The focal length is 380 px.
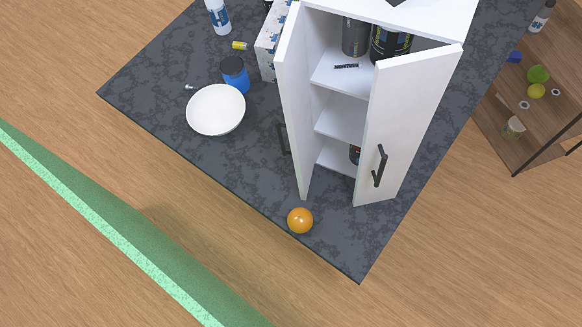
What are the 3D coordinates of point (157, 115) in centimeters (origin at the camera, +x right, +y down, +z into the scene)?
(-42.6, -15.2, 120.7)

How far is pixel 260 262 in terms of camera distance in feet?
5.485

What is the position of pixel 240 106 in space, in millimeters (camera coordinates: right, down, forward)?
(-158, -176, 1168)

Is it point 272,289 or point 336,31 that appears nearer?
point 336,31

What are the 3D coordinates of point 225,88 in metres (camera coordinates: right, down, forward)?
(-0.203, -0.234, 1.177)

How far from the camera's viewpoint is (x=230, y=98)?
3.895 ft

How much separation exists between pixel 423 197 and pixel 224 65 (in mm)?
1102

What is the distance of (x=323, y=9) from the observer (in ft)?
1.843

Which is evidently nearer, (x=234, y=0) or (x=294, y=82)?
(x=294, y=82)

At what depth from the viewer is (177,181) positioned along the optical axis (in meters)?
1.877

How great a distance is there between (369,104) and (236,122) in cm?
63.2

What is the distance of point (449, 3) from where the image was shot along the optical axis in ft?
1.758

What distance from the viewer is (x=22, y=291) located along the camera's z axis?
171.3 cm

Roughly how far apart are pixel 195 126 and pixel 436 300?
3.864 feet

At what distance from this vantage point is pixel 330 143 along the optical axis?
1.099 meters

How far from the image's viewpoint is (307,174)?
0.977 metres

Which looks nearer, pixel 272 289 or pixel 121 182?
pixel 272 289

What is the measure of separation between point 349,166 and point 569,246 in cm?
118.1

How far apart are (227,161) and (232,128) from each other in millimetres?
99

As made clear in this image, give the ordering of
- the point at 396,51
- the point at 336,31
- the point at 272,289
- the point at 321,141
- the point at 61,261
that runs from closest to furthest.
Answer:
the point at 396,51
the point at 336,31
the point at 321,141
the point at 272,289
the point at 61,261

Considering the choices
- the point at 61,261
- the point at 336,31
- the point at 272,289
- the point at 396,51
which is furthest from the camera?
the point at 61,261

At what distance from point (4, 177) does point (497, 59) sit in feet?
7.620

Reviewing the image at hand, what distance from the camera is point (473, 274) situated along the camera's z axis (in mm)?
1572
